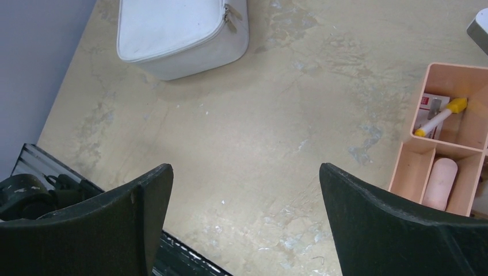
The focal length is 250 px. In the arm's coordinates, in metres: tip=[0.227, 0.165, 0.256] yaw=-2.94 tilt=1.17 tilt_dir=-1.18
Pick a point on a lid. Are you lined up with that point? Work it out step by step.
Lid: pixel (165, 26)
Spot straight below the gripper: (315, 188)
Error right in the image ≈ -0.213 m
Error up in the image ≈ 0.269 m
Image right, in the arm's axes = (cos(yaw), sin(yaw)) = (cos(-2.94), sin(-2.94)) = (-0.980, -0.200)
Image up, in the arm's axes = (-sin(yaw), cos(yaw)) = (0.200, -0.980)
Move = error right × image right + error up × image up = -0.213 × (-0.980, -0.200) + 0.269 × (0.200, -0.980) = (0.263, -0.221) m
Target = tip + move = (0.227, 0.165) + (0.263, -0.221) = (0.490, -0.056) m
Length of the move = √(0.263² + (-0.221)²) = 0.344 m
Lined up (within 0.02 m)? 0.344 ≥ 0.02, so no
